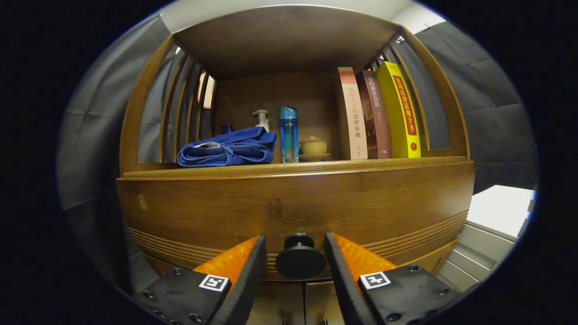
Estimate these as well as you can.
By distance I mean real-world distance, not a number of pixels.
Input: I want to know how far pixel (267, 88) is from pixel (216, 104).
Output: 20.4 cm
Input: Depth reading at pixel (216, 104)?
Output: 56.4 cm
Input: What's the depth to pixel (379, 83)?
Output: 35.5 cm
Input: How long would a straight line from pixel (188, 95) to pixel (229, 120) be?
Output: 20.5 cm
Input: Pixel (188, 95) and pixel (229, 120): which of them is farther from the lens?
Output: pixel (229, 120)
